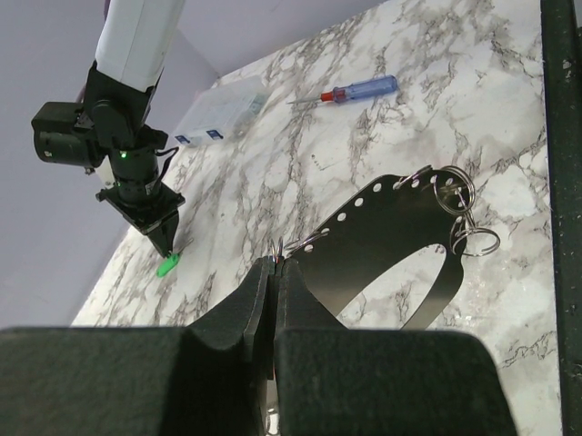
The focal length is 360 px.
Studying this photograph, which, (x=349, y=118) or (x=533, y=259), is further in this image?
(x=349, y=118)

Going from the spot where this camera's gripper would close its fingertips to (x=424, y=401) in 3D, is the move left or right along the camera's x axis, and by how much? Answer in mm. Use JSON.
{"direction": "right", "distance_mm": 18}

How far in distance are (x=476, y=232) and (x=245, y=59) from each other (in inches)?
30.41

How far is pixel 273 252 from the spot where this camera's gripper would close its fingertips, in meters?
0.29

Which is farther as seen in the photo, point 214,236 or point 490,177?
point 214,236

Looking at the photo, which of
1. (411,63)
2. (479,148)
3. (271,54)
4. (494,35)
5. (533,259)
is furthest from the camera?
(271,54)

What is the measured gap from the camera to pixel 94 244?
687 mm

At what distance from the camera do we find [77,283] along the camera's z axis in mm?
660

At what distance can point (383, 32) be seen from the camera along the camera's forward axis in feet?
1.94

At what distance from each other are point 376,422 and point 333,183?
43.2 cm

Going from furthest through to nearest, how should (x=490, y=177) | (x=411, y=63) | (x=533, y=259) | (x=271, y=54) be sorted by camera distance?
1. (x=271, y=54)
2. (x=411, y=63)
3. (x=490, y=177)
4. (x=533, y=259)

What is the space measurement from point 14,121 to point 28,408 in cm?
74.3

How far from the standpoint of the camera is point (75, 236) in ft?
2.16

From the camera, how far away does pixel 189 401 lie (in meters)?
0.04

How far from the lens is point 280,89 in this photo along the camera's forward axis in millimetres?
686

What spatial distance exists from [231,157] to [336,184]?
0.883 feet

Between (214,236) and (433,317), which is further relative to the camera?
(214,236)

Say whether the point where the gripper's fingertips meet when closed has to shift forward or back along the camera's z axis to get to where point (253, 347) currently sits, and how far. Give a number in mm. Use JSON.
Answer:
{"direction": "back", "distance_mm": 108}

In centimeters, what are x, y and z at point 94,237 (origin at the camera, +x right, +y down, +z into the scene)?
(-38.9, 2.9, 68.8)

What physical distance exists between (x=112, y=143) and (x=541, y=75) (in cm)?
46.2

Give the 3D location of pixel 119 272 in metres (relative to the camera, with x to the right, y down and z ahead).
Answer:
(-0.318, 0.090, 0.645)

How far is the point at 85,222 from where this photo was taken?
677mm

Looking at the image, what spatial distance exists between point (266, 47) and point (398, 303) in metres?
0.74

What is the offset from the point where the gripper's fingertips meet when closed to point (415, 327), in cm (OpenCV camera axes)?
(10.8, 6.9, 14.7)

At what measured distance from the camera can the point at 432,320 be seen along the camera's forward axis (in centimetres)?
29.2

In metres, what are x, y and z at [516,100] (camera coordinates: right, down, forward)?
(0.230, -0.127, 0.366)

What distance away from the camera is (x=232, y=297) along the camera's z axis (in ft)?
0.33
